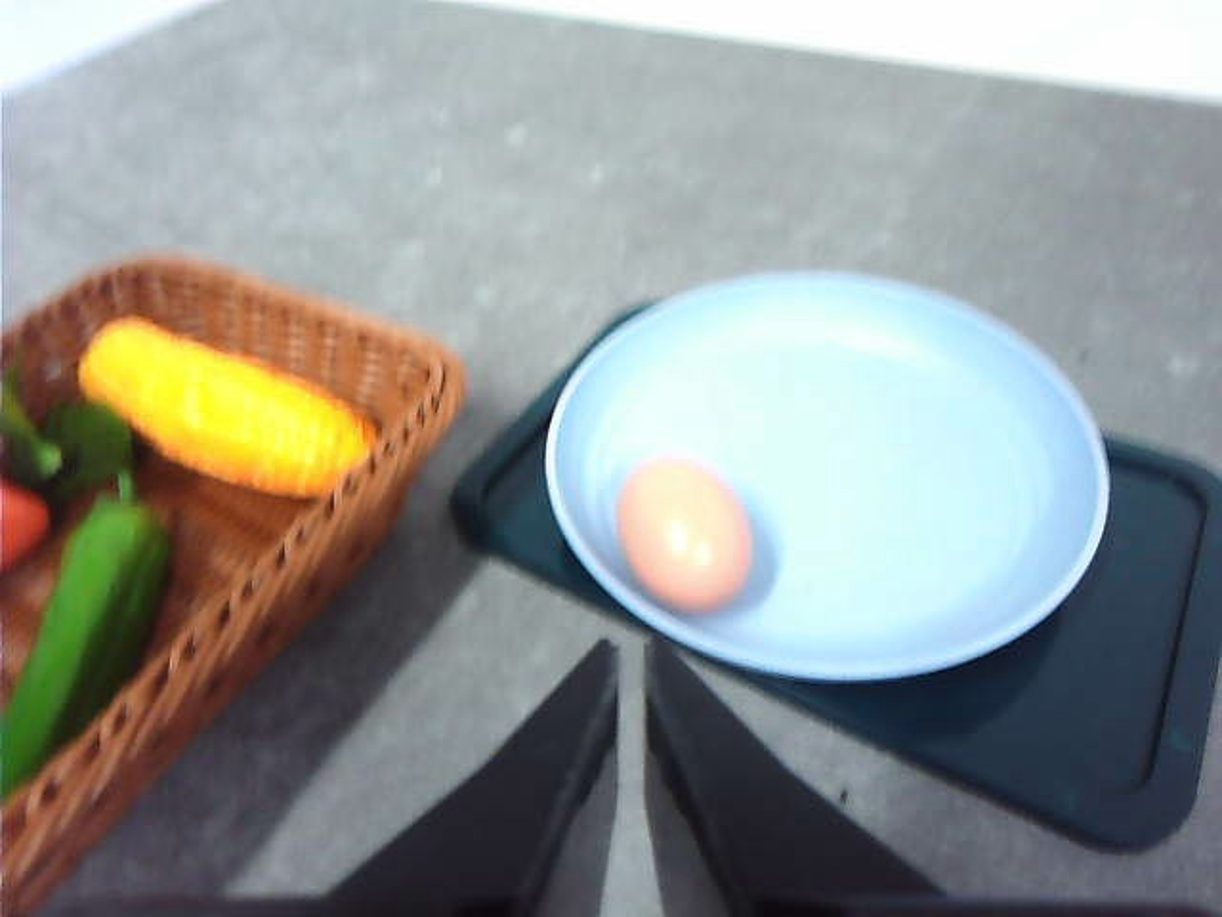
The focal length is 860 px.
Let's figure out how wide the pinkish-brown egg seen at (684,526) is. In cm, please. No need to be exact.

4

the depth at the green pepper seen at (100,616)? In cm, please. No need to be exact.

27

Tell me the distance from the viewpoint to the pinkish-brown egg seen at (684,526). In cm, please. No need to be exact.

28

